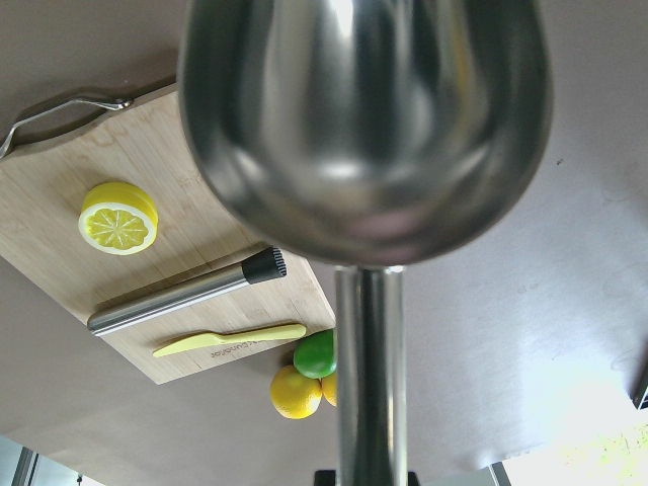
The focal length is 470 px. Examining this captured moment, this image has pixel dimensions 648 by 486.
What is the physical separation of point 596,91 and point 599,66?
0.02 metres

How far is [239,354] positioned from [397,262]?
1.635 feet

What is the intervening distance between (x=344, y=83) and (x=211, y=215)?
0.34m

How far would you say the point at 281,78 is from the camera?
8.8cm

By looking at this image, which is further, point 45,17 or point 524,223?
point 524,223

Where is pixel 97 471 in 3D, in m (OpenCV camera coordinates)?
(-0.364, 0.368, 0.746)

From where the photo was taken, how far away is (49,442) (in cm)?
66.4

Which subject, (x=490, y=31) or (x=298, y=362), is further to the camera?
(x=298, y=362)

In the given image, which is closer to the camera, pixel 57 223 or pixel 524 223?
pixel 57 223

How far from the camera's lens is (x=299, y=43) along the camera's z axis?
0.282ft

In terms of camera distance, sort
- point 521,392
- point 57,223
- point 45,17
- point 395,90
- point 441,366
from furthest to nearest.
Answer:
point 521,392 → point 441,366 → point 57,223 → point 45,17 → point 395,90

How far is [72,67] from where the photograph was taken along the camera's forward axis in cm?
32.9

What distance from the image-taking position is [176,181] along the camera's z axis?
0.39 meters

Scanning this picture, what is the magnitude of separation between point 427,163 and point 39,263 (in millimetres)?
432

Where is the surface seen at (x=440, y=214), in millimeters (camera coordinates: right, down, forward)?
(23, -5, 94)

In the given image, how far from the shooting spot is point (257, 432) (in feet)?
2.44

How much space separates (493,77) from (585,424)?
106.7 centimetres

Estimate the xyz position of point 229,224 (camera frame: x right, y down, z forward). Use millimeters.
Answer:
(-87, -16, 425)

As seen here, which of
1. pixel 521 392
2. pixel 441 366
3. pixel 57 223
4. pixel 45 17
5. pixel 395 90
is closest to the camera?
pixel 395 90

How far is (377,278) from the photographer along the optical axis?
0.09 metres

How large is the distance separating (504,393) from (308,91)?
81.5 cm

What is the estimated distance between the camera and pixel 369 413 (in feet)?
0.29

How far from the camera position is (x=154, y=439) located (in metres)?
0.71
